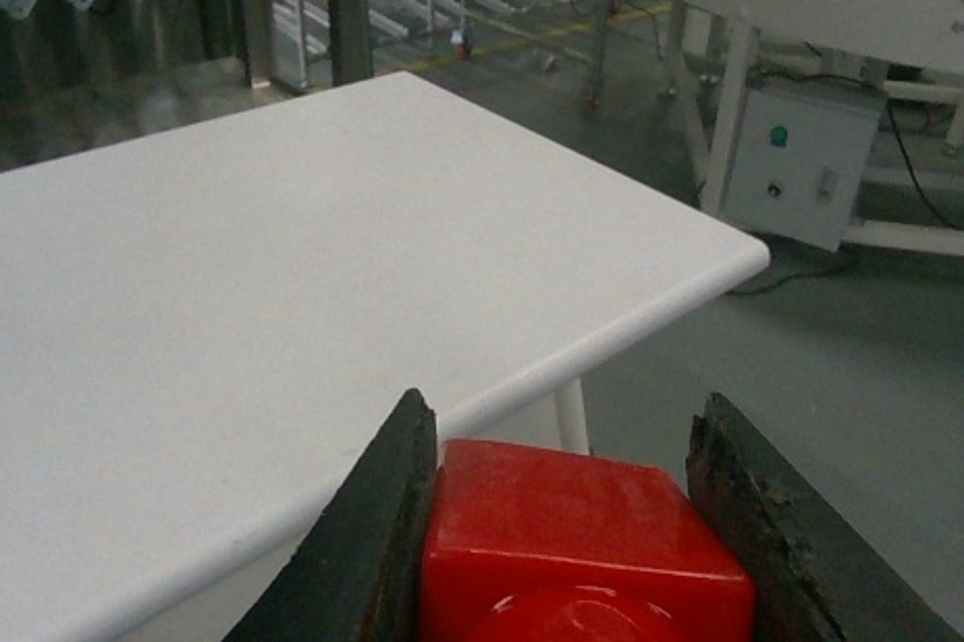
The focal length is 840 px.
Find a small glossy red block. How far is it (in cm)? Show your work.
Location: (578, 589)
Edge pixels: (423, 575), (753, 588)
Size in the image = sqrt((753 - 423)^2 + (588 - 575)^2) = 330 px
True size ≈ 3.1 cm
Depth = focal length * true size / size in the image = 840 * 3.1 / 330 = 7.9 cm
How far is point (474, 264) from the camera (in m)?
0.614
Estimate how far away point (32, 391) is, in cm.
48.9
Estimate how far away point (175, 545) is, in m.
0.396
